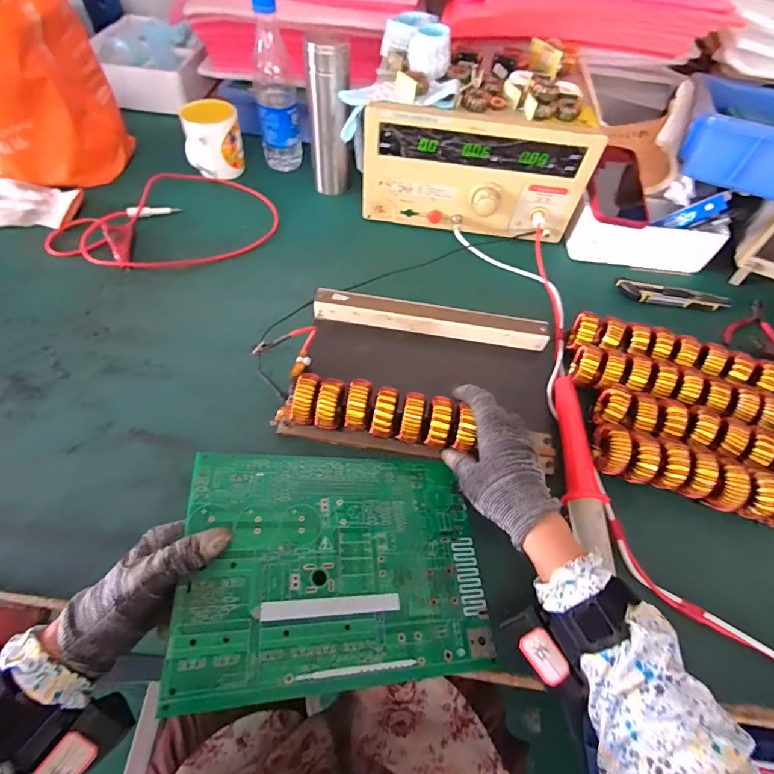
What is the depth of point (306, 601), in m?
0.351
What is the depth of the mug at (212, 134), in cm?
67.5
